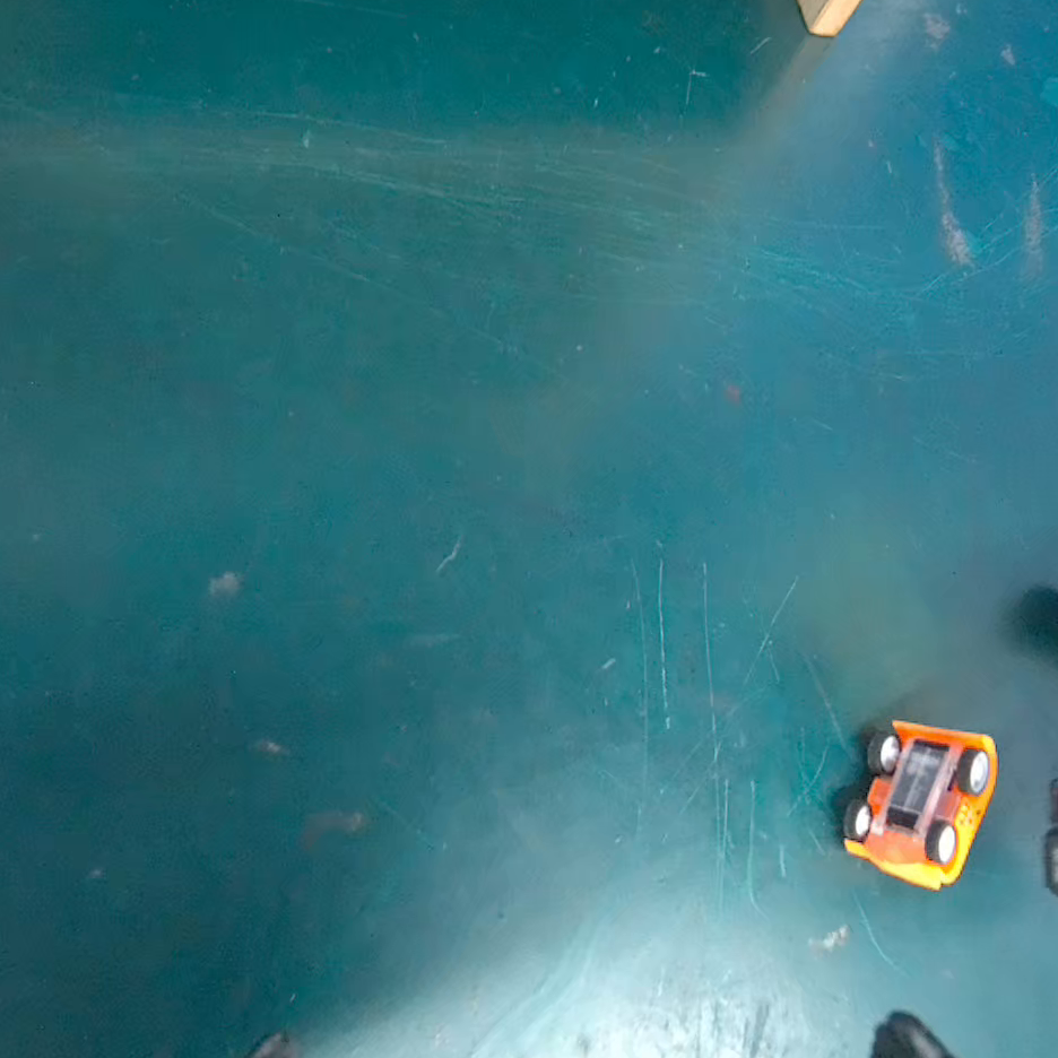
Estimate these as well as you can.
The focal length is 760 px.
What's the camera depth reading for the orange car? 21.6 cm
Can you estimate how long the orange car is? 4.3 cm
